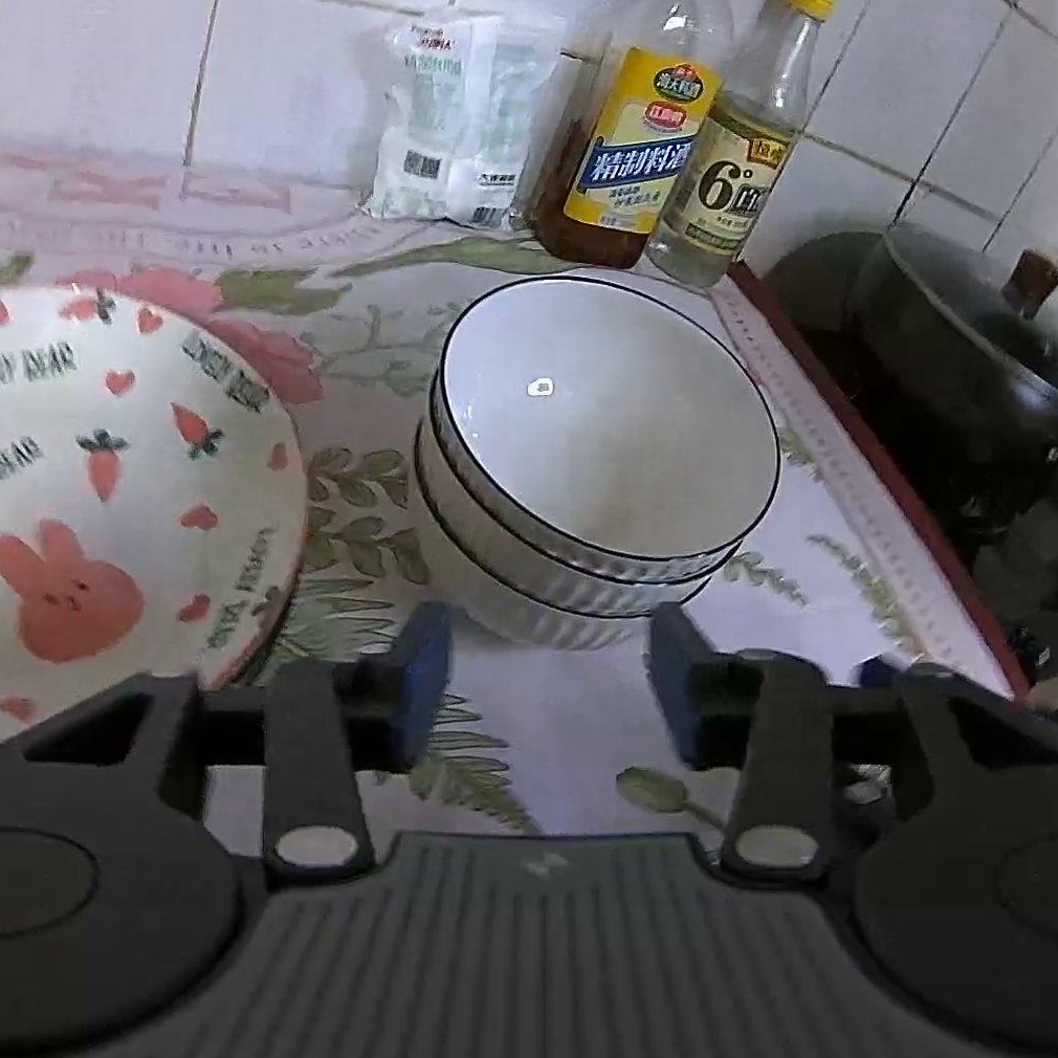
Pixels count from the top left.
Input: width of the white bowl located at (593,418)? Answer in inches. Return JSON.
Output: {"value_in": 4.7}
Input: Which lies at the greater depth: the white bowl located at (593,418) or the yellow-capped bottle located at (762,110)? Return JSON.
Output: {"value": "yellow-capped bottle"}
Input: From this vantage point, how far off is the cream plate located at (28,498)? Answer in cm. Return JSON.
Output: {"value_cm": 23.3}
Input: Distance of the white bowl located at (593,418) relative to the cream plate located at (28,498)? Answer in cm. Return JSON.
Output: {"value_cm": 20.5}
